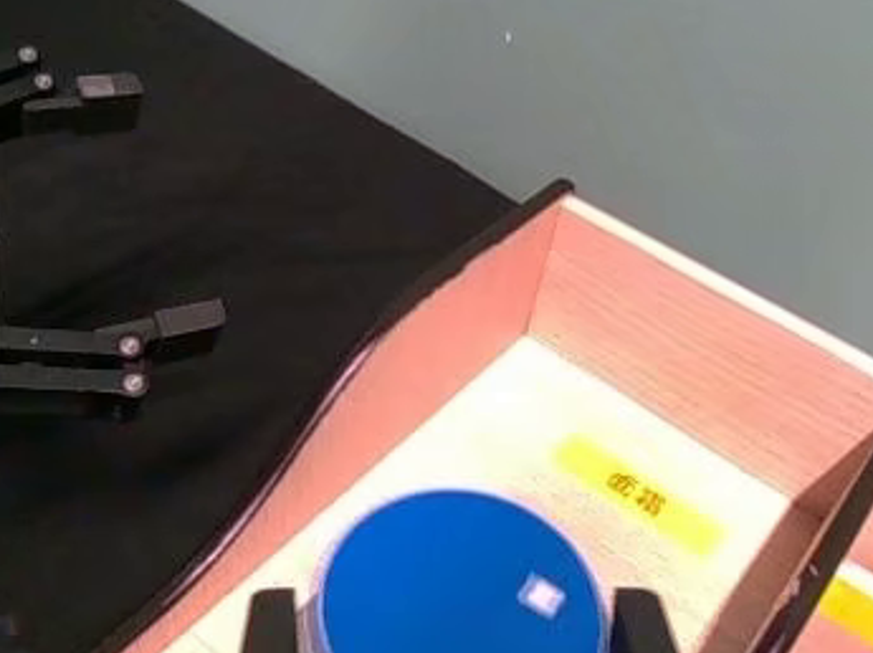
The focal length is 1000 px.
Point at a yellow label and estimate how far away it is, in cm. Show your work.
Position in the image: (580, 456)
Edge pixels: (562, 446), (716, 543)
Apparent span = sqrt((716 - 562)**2 + (543 - 446)**2) = 182 px
Real span ~ 4.9 cm
Distance from the camera = focal length * real span / apparent span = 1000 * 4.9 / 182 = 26.9 cm
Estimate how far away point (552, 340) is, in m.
0.309
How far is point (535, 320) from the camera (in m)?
0.309
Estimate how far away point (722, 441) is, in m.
0.284
